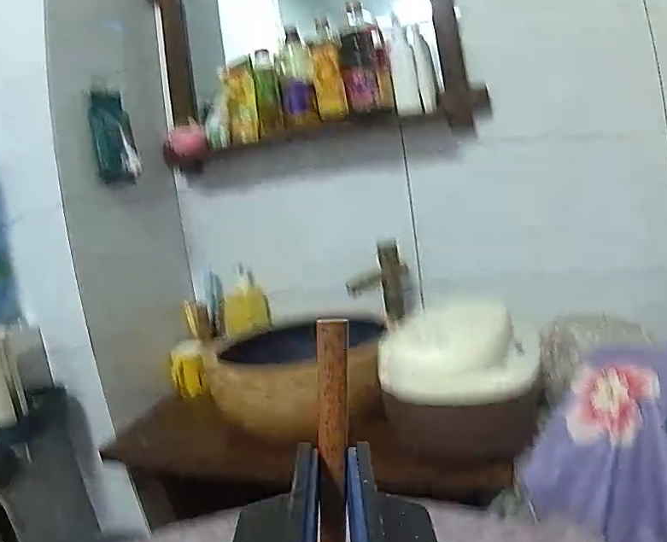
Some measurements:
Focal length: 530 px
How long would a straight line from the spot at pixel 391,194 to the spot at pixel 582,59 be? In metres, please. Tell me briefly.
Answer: Between the spot at pixel 391,194 and the spot at pixel 582,59, the distance is 0.531 metres.
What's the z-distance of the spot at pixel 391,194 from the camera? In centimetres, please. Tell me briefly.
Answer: The camera is separated from the spot at pixel 391,194 by 116.5 centimetres.
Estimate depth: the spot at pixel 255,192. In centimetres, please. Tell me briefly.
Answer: In this image, the depth of the spot at pixel 255,192 is roughly 126.2 centimetres.
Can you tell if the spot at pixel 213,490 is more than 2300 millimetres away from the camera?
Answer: No.
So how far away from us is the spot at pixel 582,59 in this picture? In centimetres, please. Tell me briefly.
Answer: The camera sees the spot at pixel 582,59 at a depth of 97.8 centimetres.
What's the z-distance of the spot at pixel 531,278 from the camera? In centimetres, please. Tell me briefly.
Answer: From the viewpoint of this photo, the spot at pixel 531,278 is 110.2 centimetres away.
